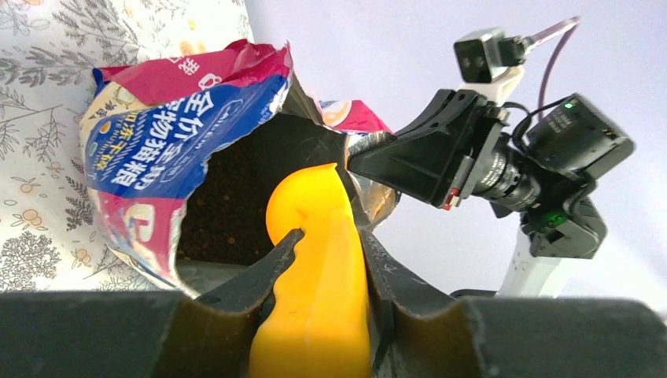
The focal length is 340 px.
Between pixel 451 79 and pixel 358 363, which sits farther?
pixel 451 79

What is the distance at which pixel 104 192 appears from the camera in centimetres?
22.3

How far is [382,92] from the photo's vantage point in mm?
757

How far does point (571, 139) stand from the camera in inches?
11.36

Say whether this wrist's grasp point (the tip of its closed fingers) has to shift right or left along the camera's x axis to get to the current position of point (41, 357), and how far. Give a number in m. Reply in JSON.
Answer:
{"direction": "left", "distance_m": 0.024}

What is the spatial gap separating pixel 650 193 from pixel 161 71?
2.981 ft

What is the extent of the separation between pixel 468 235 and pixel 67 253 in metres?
0.77

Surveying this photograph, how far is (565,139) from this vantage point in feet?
0.96

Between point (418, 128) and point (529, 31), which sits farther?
point (529, 31)

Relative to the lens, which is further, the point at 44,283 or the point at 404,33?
the point at 404,33

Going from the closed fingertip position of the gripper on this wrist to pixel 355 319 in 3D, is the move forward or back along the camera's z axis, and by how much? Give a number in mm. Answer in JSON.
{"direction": "back", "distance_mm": 75}

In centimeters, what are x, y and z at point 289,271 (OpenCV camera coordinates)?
(-1.3, 2.2, 9.4)

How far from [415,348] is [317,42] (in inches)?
30.81

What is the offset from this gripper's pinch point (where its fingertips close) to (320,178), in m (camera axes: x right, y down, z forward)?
(-0.006, -0.027, 0.037)

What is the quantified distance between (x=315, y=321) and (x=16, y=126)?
37.1 cm

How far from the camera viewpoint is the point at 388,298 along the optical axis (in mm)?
73

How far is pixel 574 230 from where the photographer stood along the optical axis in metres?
0.33

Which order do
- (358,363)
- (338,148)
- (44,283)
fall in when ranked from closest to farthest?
(358,363) → (338,148) → (44,283)

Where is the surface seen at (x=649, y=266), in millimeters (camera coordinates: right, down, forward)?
(705, 166, 752)

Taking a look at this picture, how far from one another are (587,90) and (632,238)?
0.35 meters

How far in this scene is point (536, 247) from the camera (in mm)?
363

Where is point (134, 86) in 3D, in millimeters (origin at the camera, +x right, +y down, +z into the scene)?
(-162, -85, 269)

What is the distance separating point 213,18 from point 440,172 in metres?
0.53

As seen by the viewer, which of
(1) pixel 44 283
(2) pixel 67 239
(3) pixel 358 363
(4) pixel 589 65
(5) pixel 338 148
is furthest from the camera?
(4) pixel 589 65

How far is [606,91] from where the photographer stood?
0.65 meters

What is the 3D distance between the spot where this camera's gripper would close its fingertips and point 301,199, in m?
0.04

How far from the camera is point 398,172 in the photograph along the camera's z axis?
0.954 ft
